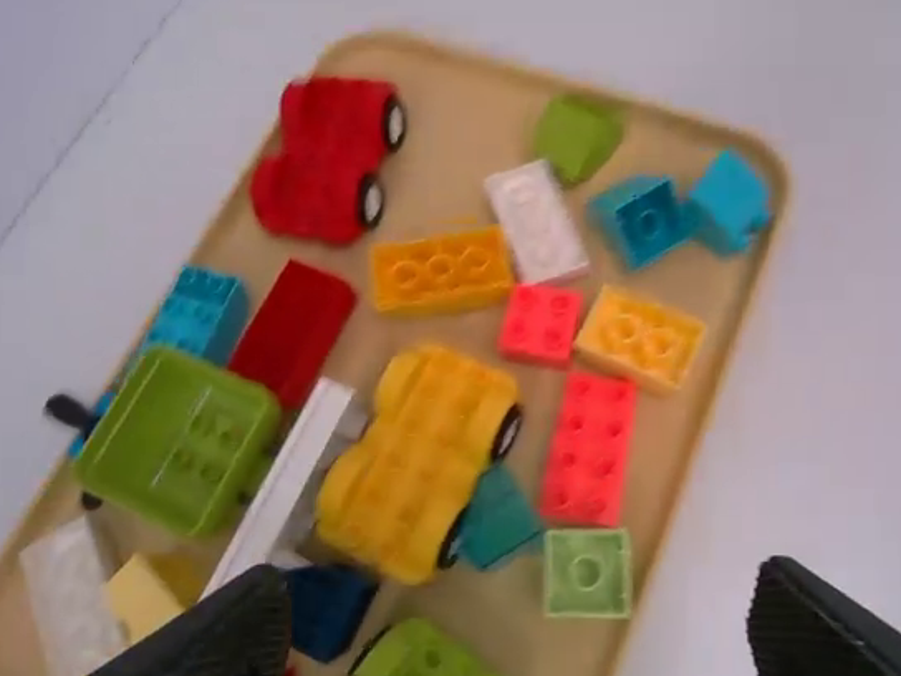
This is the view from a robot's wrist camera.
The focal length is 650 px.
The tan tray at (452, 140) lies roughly twelve inches from the fingertips.
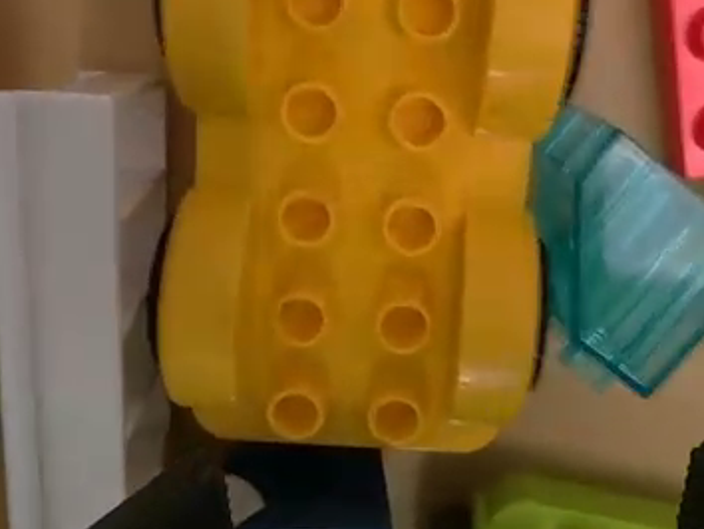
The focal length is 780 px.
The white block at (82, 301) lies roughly two inches from the fingertips.
